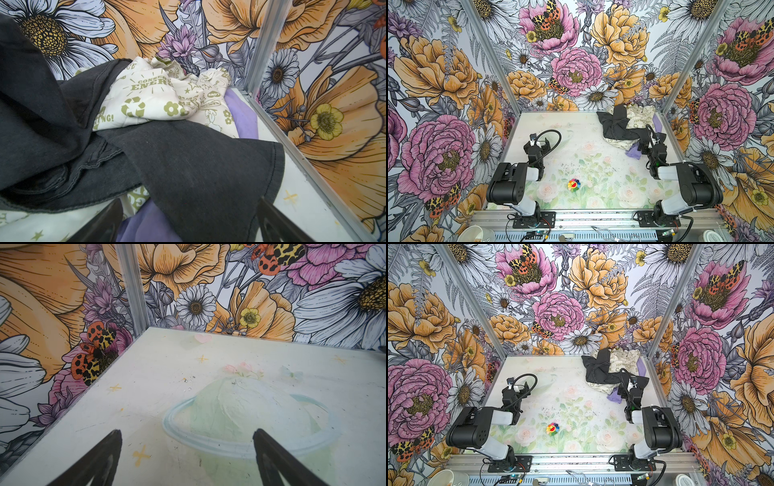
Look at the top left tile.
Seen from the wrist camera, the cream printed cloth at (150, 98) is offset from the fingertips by four centimetres left.
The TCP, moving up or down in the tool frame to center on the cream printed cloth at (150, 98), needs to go four centimetres up.
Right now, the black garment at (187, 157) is six centimetres from the gripper tips.
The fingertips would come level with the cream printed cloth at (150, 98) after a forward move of ten centimetres.
